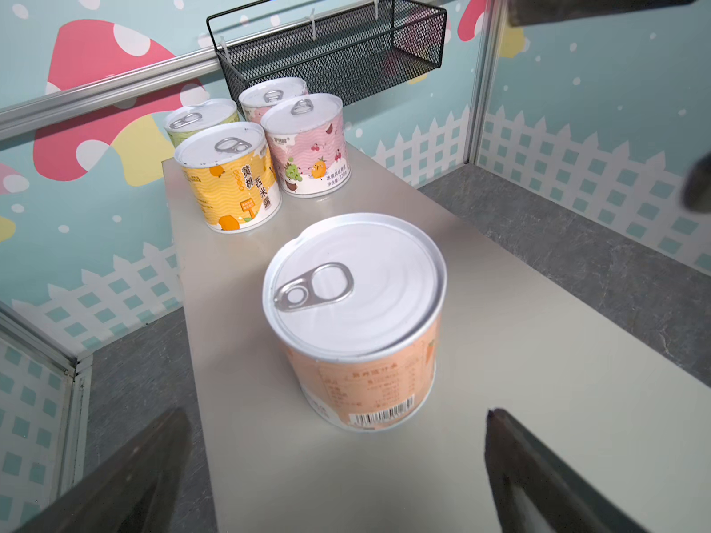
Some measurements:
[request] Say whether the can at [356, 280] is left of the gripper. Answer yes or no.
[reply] no
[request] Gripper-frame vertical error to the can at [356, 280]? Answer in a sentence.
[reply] The gripper's vertical error to the can at [356, 280], expressed in its own frame, is 2.4 centimeters up.
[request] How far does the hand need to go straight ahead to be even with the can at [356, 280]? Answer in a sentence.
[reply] In the pointing direction, the distance still to close between the jaws and the can at [356, 280] is 4.5 centimeters.
